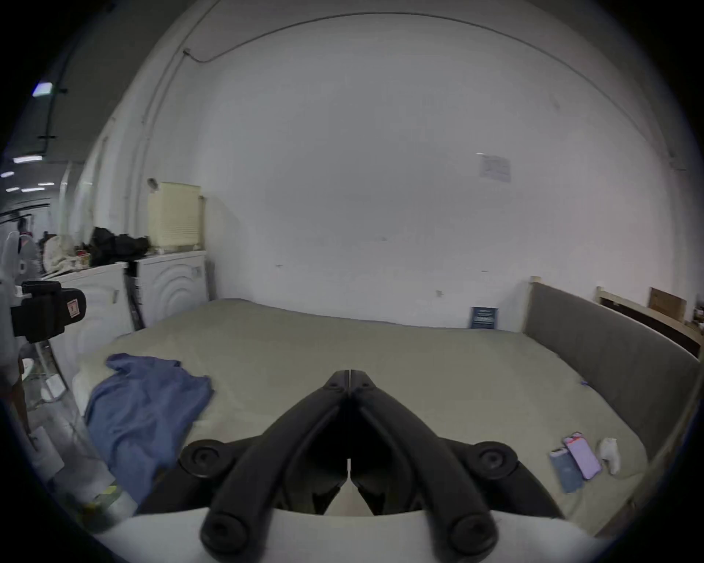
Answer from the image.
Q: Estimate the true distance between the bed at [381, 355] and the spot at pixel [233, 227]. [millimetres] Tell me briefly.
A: Around 1338 mm, point to point.
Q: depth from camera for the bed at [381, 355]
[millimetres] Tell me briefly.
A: Approximately 787 mm.
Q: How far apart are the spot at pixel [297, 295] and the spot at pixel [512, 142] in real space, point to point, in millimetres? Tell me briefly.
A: Estimated: 1703 mm.
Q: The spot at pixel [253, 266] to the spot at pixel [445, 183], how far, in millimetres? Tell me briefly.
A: roughly 1329 mm
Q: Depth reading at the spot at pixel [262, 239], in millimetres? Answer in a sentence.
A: The spot at pixel [262, 239] sits about 1301 mm away.
